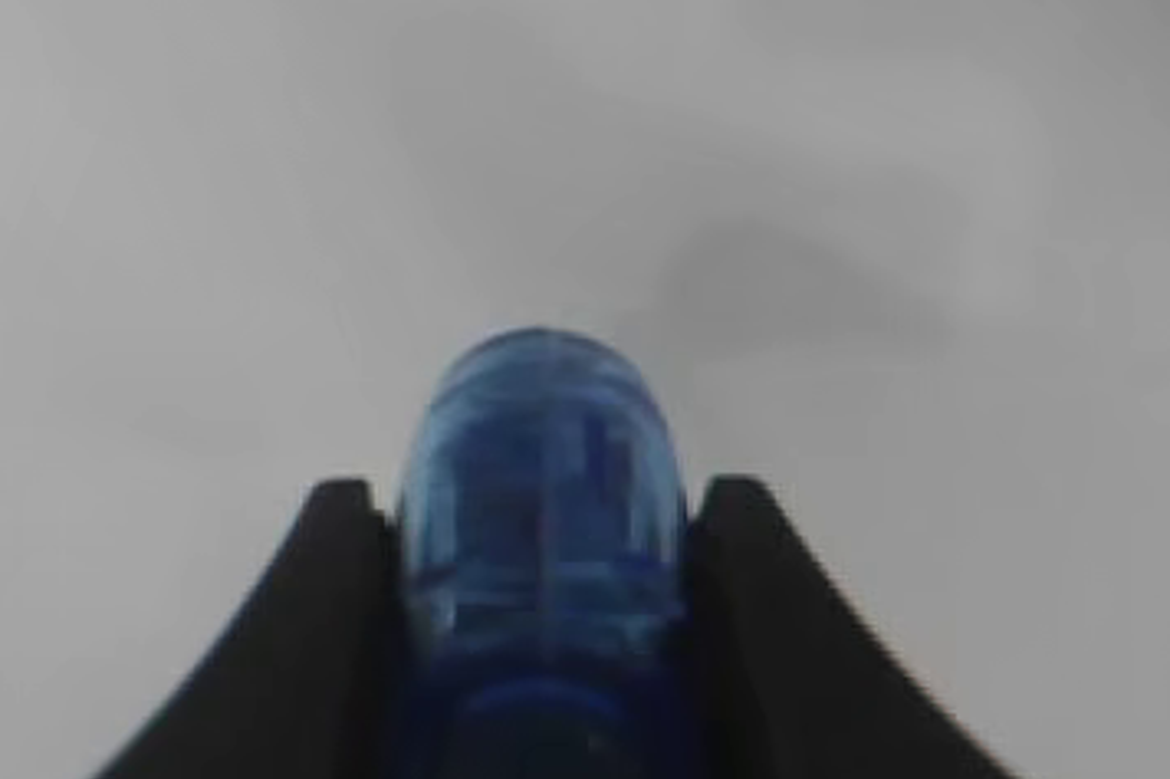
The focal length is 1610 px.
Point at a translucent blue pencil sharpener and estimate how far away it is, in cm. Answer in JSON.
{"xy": [537, 580], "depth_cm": 9.4}
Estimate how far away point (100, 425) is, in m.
0.193
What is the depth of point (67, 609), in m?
0.207
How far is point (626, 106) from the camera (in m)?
0.163
